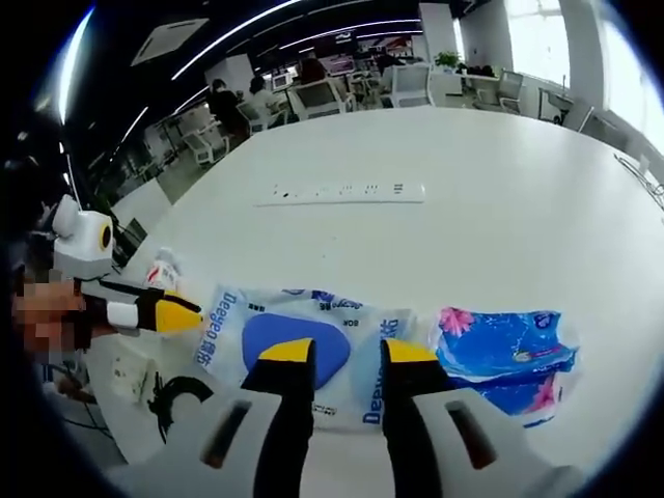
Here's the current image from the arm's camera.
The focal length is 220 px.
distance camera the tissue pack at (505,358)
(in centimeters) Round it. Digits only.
12

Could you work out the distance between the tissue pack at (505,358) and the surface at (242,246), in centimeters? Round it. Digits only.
36

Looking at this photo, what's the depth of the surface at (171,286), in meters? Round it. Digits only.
0.25

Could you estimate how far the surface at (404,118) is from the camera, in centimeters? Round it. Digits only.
58

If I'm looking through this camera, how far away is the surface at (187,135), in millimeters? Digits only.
2204

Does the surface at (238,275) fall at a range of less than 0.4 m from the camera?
yes

